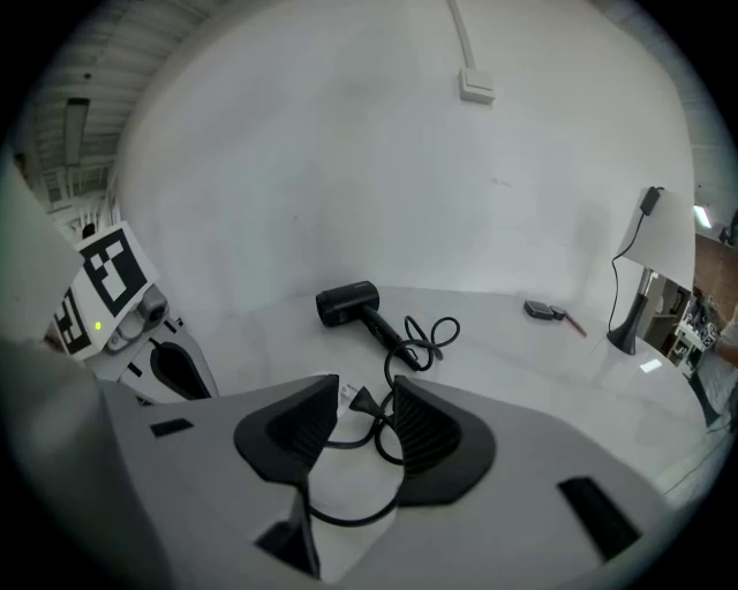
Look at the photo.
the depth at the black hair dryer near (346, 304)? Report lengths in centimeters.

Roughly 31.6 cm.

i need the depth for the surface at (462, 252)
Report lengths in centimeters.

I'd estimate 44.0 cm.

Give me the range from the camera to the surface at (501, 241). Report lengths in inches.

The depth is 15.9 in.

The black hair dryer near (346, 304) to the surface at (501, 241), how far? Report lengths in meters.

Just about 0.446 m.

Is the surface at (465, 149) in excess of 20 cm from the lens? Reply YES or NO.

YES.

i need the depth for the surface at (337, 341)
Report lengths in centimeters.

Close to 29.7 cm.

